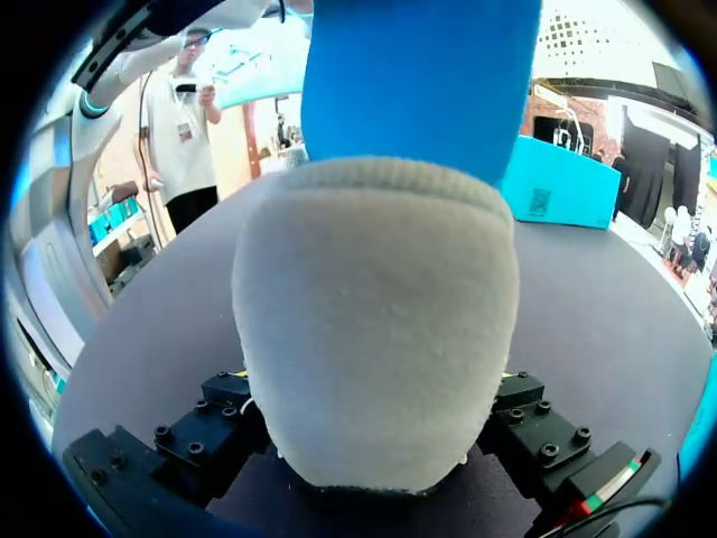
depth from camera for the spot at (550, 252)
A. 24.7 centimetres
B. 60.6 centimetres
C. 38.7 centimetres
A.
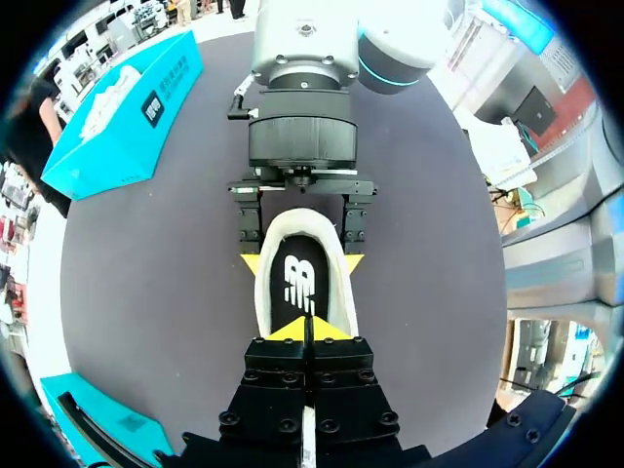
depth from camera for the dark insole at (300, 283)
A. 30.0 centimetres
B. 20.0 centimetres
B.
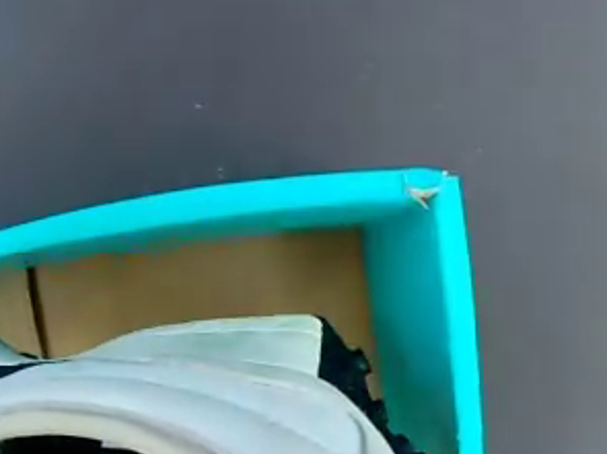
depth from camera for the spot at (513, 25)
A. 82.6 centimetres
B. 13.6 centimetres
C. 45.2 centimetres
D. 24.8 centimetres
D.
